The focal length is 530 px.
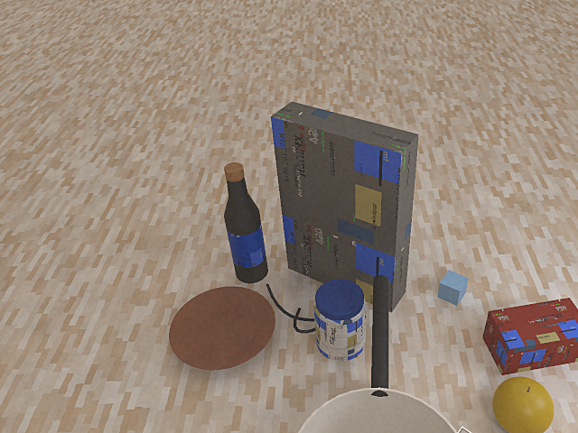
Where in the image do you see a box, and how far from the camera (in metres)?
(345, 197), 0.790 metres

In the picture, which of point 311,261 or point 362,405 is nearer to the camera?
point 362,405

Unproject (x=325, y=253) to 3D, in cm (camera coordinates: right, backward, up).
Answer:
(6.2, -89.5, -6.4)

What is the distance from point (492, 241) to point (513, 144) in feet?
1.214

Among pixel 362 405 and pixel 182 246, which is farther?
pixel 182 246

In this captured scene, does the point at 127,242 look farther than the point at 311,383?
Yes

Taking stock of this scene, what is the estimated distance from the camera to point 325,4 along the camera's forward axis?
7.106 feet

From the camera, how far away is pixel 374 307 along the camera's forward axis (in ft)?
2.372

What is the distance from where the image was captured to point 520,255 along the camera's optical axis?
0.957m

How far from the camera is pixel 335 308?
75.5cm

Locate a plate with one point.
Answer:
(221,327)

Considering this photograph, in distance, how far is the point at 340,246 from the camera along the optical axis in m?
0.862

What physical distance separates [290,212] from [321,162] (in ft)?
0.454

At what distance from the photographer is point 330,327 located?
2.507 ft

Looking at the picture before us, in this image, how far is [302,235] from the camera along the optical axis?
2.962ft

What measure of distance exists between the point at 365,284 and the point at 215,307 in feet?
0.848

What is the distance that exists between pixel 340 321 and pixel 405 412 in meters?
0.157

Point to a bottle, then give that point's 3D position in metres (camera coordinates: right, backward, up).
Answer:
[244,228], at (-0.073, -0.882, -0.020)

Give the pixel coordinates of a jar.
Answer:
(340, 319)

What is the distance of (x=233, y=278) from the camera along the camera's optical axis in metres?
0.977

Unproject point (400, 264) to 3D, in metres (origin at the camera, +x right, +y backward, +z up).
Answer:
(0.178, -0.836, -0.077)
